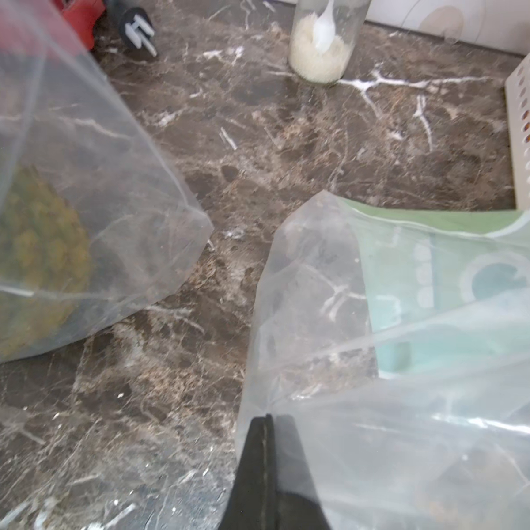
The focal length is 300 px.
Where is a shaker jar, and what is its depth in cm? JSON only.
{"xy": [328, 20], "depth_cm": 26.3}
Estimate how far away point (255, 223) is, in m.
0.255
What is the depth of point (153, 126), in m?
0.273
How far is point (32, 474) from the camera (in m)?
0.184
